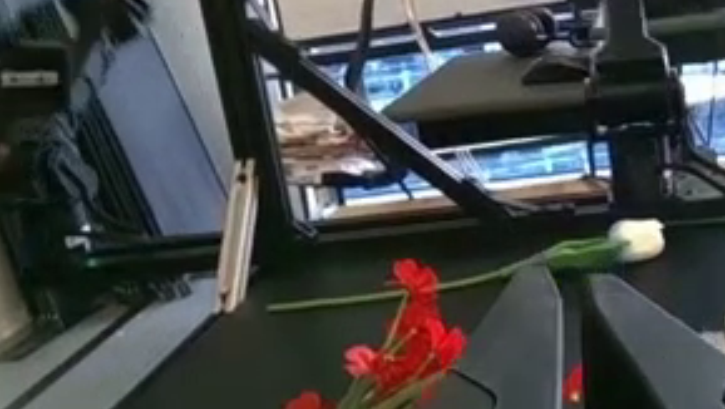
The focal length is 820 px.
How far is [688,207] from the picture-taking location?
2.328ft

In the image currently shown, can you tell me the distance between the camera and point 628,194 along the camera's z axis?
733 mm

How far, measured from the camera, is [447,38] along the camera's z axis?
333.7cm

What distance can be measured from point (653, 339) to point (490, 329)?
0.02m

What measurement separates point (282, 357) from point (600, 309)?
0.55m

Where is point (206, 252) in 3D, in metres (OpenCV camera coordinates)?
(-0.150, 0.047, 0.871)

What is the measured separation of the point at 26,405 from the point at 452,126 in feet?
6.81

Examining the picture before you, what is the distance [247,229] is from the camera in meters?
0.79

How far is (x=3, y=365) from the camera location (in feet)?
10.19

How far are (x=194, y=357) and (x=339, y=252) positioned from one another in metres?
0.21

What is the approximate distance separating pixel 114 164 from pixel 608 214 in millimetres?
2628

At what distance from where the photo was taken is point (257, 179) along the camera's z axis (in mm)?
816

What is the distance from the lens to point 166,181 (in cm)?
336.8

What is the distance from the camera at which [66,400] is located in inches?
107.78

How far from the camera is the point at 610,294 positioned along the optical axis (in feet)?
0.31

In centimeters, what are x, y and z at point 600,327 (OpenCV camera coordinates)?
(2.6, 1.4, 8.7)

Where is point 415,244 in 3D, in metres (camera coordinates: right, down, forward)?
(0.054, 0.038, 0.795)
